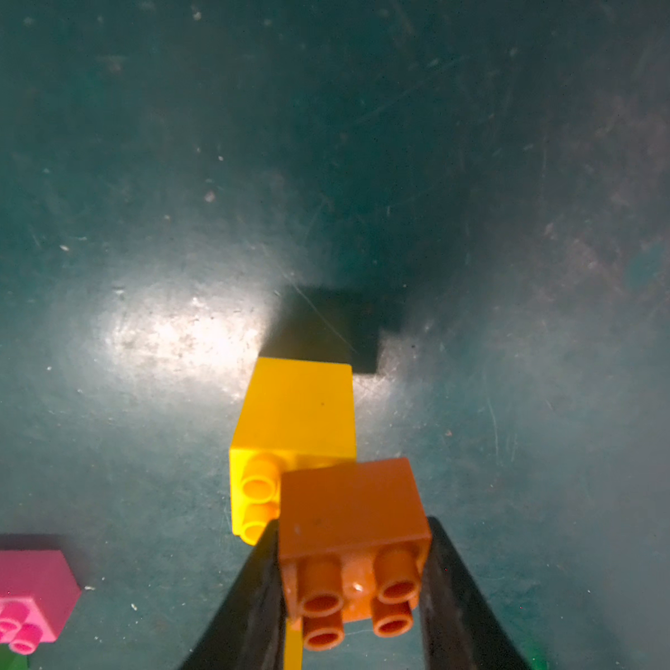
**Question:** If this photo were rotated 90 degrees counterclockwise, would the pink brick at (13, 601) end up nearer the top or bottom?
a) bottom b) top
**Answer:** a) bottom

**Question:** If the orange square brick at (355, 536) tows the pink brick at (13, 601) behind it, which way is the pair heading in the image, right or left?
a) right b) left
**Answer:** a) right

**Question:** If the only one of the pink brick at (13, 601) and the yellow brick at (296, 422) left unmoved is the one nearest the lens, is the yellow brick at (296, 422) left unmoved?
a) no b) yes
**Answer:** b) yes

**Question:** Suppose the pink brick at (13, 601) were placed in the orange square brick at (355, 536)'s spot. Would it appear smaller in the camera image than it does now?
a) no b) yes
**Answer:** a) no

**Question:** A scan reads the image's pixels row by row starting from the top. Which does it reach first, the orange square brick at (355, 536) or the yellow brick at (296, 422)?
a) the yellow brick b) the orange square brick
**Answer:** a) the yellow brick

